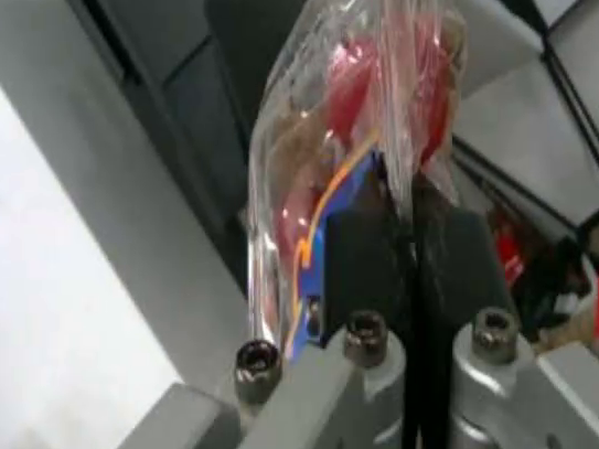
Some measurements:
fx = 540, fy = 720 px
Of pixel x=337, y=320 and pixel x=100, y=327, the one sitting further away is pixel x=100, y=327.
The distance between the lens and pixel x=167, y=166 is 88.1 centimetres.
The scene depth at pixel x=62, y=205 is 77.5 centimetres.
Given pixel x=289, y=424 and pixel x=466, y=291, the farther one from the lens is pixel x=466, y=291.
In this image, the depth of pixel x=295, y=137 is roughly 16.2 centimetres.
